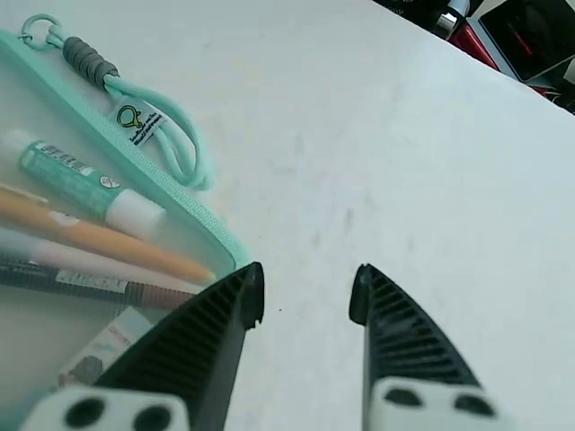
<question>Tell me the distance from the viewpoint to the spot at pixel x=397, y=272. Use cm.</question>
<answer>Around 27 centimetres</answer>
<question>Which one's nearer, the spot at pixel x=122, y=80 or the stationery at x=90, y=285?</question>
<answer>The stationery at x=90, y=285</answer>
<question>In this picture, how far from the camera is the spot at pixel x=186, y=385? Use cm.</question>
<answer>Around 8 centimetres</answer>
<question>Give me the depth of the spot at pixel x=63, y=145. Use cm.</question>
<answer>Around 23 centimetres</answer>
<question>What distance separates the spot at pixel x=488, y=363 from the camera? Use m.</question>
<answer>Around 0.26 metres</answer>
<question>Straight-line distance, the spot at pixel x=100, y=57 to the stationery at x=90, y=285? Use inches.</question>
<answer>Around 6 inches</answer>
